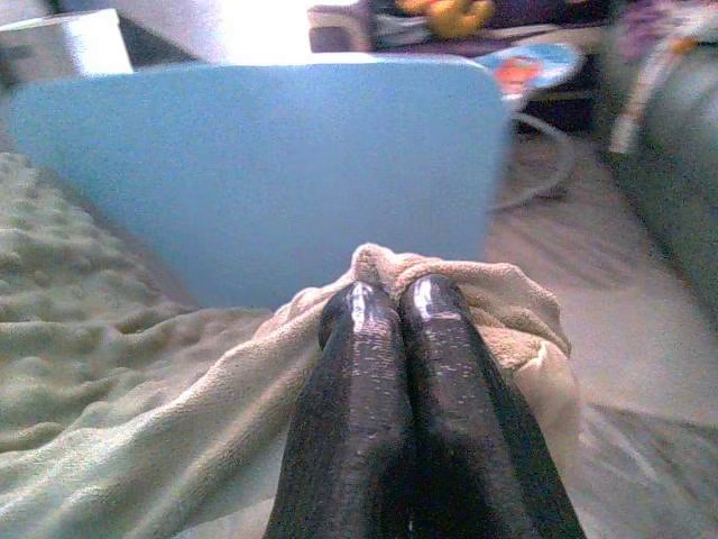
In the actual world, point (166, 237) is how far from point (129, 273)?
around 3.9 in

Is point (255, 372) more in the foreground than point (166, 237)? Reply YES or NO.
YES

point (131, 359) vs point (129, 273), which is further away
point (129, 273)

